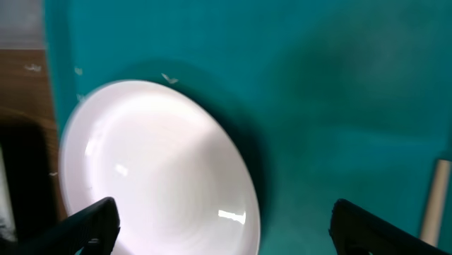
> Where do I need to move, side to side and up and down, to be pointing at the large teal tray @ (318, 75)? Use a full sentence.
The offset is 2.1 inches to the right and 1.7 inches up.
> What is the depth gap between the gripper fingertips and the large teal tray, along the approach direction only? Tell me briefly.
About 2.4 inches along the axis.
